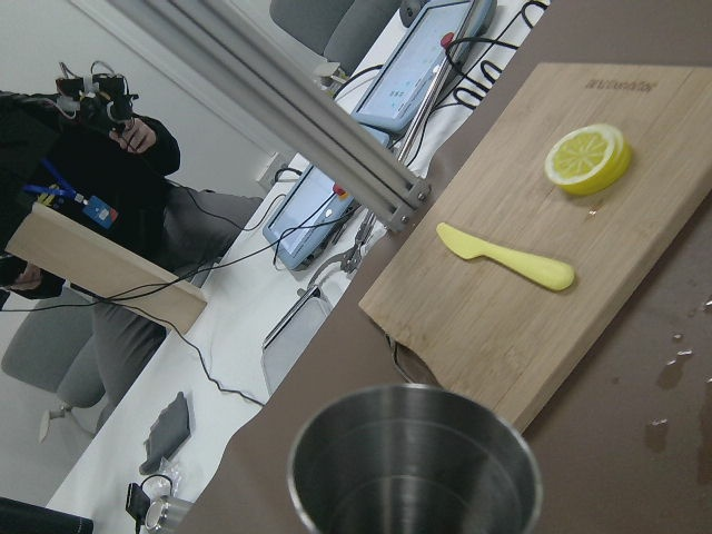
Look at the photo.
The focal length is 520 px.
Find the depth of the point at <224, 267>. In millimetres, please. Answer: 1217 millimetres
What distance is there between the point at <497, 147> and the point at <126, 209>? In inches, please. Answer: 46.0 inches
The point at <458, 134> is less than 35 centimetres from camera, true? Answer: No
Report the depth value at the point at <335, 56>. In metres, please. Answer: 1.826 metres
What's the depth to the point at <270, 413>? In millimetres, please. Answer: 606 millimetres
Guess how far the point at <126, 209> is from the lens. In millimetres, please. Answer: 1408 millimetres
